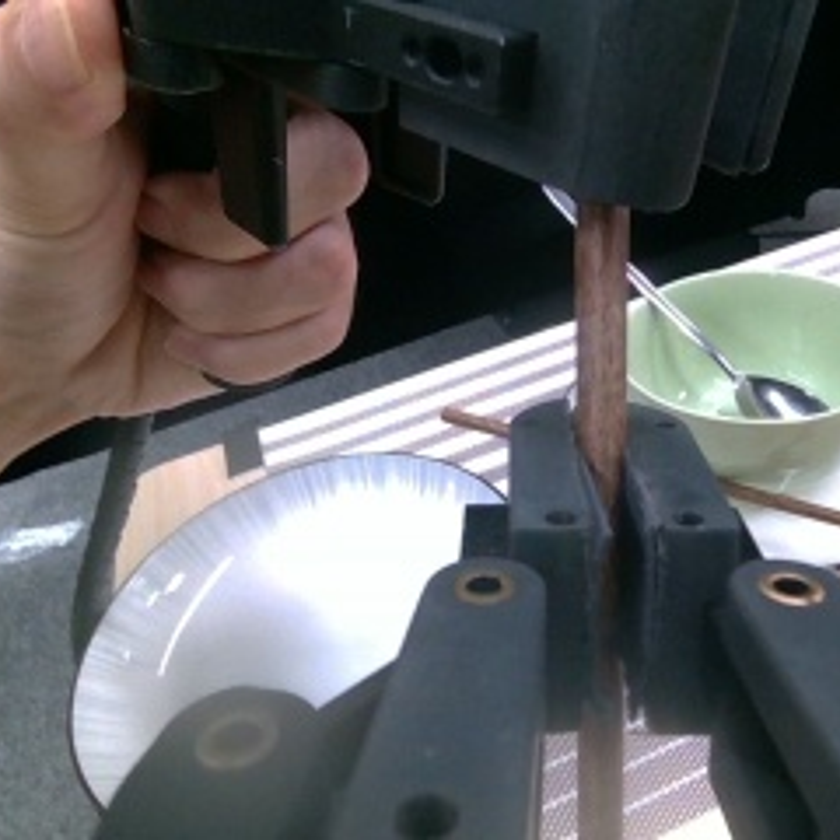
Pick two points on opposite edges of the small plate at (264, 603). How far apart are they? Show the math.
Actual size ≈ 17.5 cm
Edge pixels: (75, 699), (492, 491)
Size in pixels = √((492 - 75)² + (699 - 491)²) = 466 px
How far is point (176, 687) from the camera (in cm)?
29.6
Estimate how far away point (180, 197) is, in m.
0.153
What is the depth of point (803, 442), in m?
0.288
